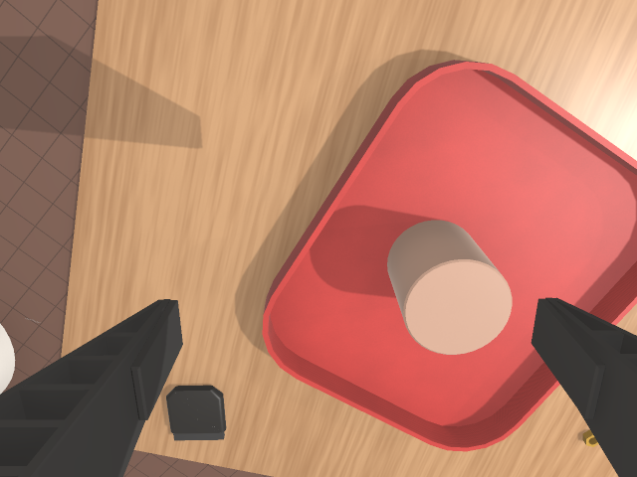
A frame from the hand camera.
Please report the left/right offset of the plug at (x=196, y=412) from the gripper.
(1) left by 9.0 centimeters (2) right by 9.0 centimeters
1
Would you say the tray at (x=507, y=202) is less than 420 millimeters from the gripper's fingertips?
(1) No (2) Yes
2
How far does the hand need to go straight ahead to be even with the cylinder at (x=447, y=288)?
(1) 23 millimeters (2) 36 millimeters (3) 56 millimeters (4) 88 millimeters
4
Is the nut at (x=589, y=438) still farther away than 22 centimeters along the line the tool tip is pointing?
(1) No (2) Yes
1
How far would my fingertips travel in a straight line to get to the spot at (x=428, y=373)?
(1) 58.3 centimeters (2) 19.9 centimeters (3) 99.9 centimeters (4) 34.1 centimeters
2
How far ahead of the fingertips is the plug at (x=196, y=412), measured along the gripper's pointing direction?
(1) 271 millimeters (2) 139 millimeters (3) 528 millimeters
2
